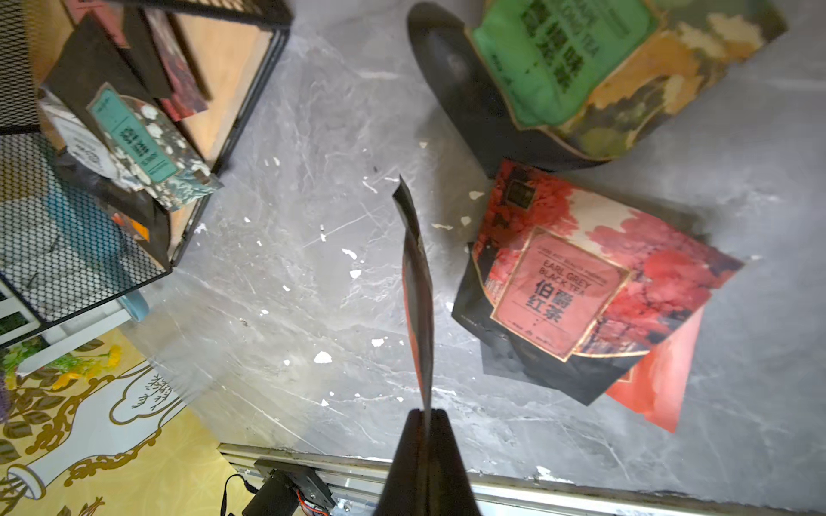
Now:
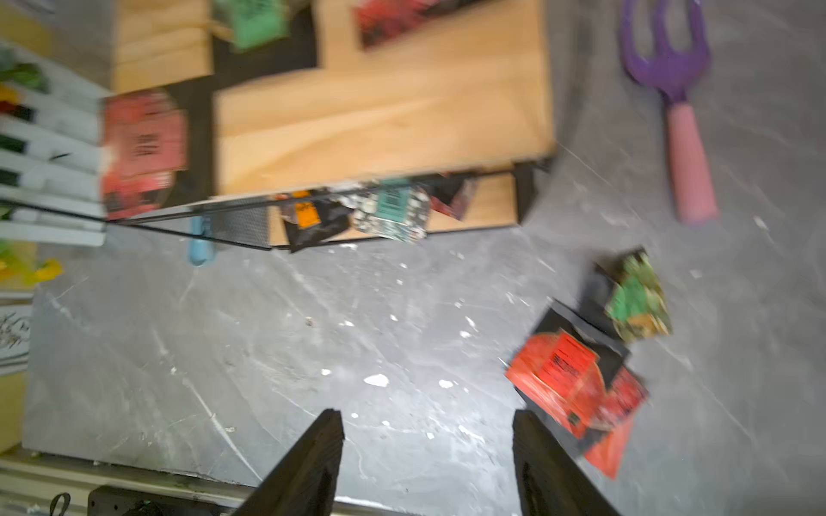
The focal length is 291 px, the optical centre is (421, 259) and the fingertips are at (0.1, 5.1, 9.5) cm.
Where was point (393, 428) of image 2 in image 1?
[366, 399]
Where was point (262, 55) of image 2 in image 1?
out of view
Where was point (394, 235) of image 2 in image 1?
[194, 192]
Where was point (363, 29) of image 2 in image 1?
out of view
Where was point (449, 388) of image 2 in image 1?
[384, 345]
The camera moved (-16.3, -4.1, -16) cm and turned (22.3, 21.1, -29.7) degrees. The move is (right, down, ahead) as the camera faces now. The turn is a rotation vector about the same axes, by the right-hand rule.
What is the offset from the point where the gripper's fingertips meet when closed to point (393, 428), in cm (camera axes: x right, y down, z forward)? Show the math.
In image 1: (366, 399)
Lens distortion: small
Without the rotation = (366, 399) rotated by (-22.3, -21.1, 29.7) degrees = (46, 522)
Parallax in x = 46 − 393 = -347 px
Pixels from centre = 46 − 421 = -375 px
Depth = (focal length × move right − pixels from centre × move ahead) / parallax = (291 × (-16.3) − (-375) × (-16)) / (-347) = (-4743.3 − 6000) / (-347) = -10743.3 / (-347) = 31.0 cm
Right of the camera ≈ -3.0 cm
Down from the camera ≈ 16.9 cm
From the fingertips = (right, down, depth) − fingertips = (-3.0, 16.9, 31.0) − (0.1, 5.1, 9.5) = (-3.1, 11.8, 21.5) cm
Is that point where the fingertips would close? no
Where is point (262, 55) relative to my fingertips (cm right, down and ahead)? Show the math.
In image 1: out of view, so can't triangulate
Depth ≈ 17.6 cm
Right of the camera ≈ -9.7 cm
Down from the camera ≈ -11.6 cm
From the fingertips = (right, down, depth) − fingertips = (-9.7, -11.6, 17.6) − (0.1, 5.1, 9.5) = (-9.8, -16.7, 8.1) cm
Is that point where the fingertips would close? no
